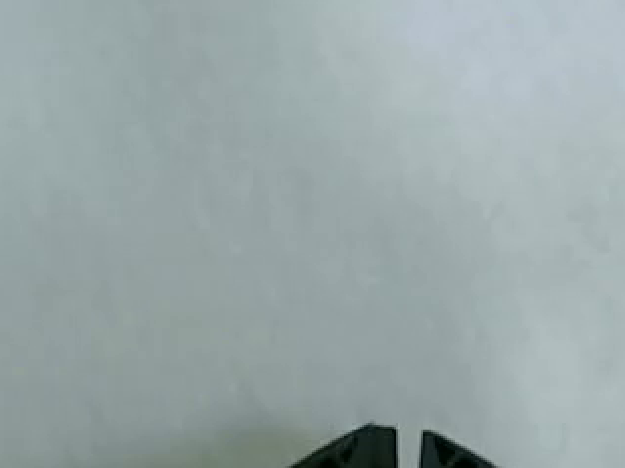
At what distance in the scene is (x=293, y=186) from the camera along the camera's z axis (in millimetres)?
149

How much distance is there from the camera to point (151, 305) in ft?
0.493

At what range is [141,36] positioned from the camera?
0.523 ft

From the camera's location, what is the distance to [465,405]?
13.6 centimetres

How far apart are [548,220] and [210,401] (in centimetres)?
6.2

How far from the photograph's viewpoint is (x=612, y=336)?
0.439 ft

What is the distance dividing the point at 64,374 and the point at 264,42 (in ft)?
0.209

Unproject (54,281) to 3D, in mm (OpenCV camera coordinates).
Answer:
(-42, 8, 154)

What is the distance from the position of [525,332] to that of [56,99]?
0.087 m

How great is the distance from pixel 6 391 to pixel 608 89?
0.109 m

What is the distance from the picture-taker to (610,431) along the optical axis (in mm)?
131

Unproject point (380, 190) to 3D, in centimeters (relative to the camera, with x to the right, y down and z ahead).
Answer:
(1.1, -0.7, 14.6)

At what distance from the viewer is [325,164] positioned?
14.9cm

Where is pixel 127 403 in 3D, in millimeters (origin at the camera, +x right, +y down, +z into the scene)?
(-30, 28, 148)

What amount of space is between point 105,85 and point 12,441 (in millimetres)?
60

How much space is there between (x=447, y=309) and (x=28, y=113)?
0.255ft

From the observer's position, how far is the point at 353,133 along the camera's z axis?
0.488ft

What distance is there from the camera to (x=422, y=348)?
14.0 cm
